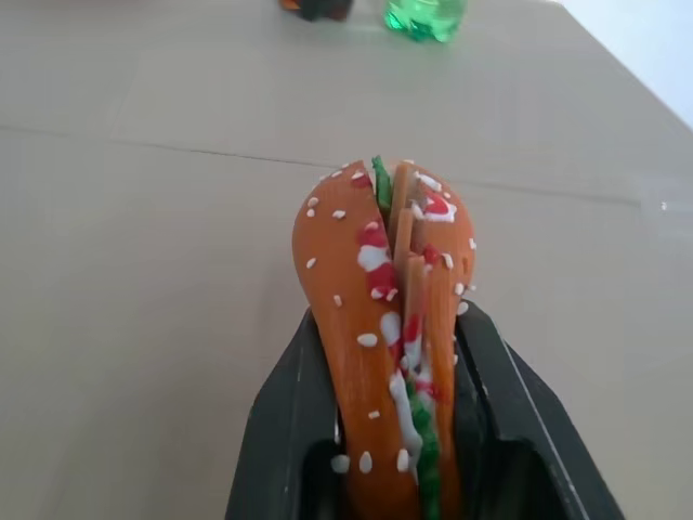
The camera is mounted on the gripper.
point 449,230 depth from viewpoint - 2.9in
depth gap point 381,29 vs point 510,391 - 10.8in
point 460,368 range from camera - 2.6in
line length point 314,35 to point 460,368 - 12.0in
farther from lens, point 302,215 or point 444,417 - point 302,215
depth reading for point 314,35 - 12.1in
